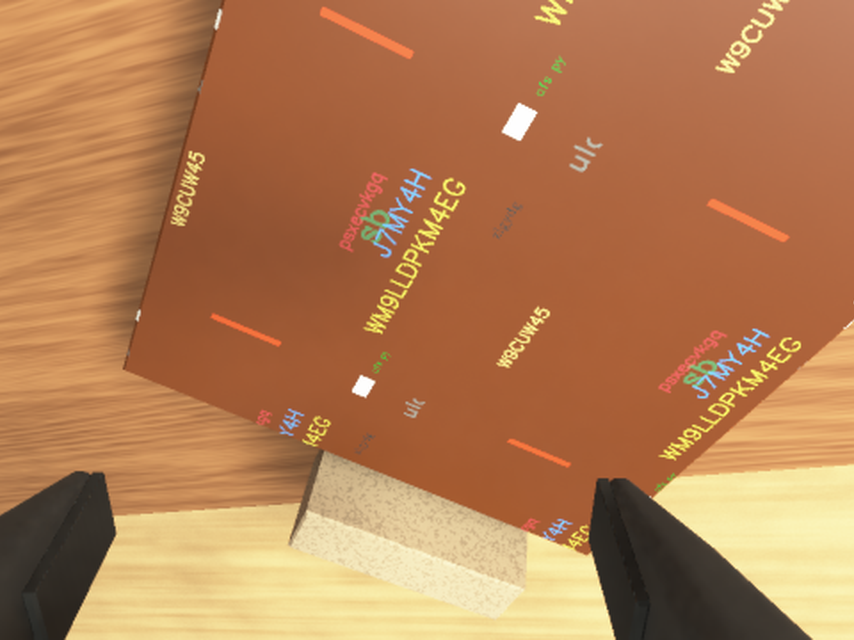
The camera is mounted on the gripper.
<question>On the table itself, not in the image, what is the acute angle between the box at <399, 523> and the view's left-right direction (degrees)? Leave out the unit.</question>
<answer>22</answer>
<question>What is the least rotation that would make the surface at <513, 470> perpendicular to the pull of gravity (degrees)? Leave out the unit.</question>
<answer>0</answer>
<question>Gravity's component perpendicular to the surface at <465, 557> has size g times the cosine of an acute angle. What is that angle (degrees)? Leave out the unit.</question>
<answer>89</answer>
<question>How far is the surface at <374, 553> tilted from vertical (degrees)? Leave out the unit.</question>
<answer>90</answer>
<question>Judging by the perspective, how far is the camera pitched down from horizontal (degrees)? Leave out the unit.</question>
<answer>50</answer>
